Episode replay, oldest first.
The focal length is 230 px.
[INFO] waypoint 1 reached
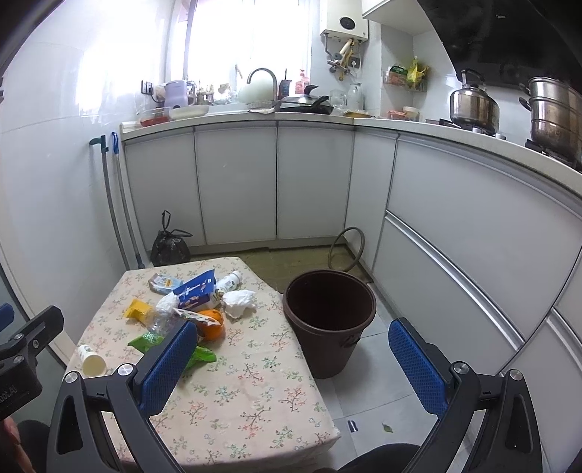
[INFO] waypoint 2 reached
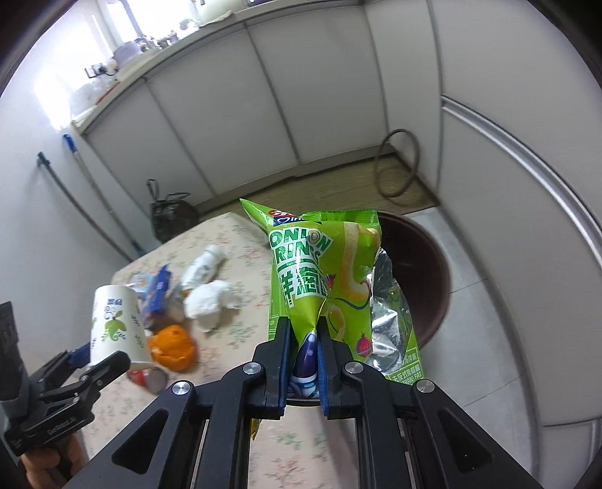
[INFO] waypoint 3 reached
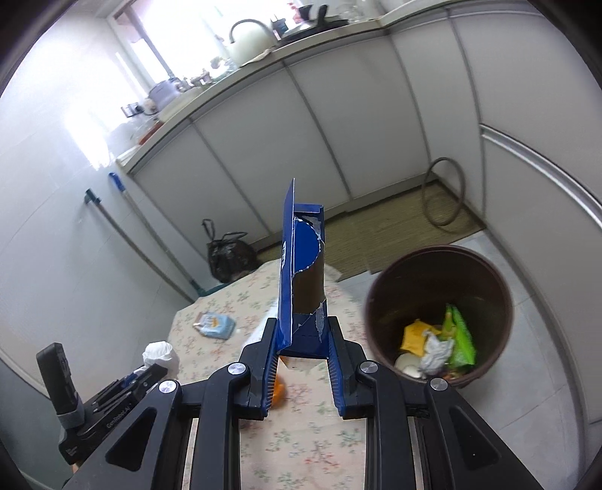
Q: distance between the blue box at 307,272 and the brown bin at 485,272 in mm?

379mm

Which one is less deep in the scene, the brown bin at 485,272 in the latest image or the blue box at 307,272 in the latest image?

the blue box

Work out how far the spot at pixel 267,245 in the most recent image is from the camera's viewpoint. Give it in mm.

1114mm

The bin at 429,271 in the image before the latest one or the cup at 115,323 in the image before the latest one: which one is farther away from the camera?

the bin

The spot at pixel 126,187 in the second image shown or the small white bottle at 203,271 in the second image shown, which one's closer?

the small white bottle at 203,271 in the second image shown

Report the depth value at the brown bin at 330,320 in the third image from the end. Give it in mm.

783mm

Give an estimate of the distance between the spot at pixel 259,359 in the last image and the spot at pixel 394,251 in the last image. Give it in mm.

792mm

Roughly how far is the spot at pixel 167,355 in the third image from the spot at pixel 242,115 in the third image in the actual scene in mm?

803mm

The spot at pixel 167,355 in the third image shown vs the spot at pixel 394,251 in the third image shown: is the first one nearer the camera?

yes

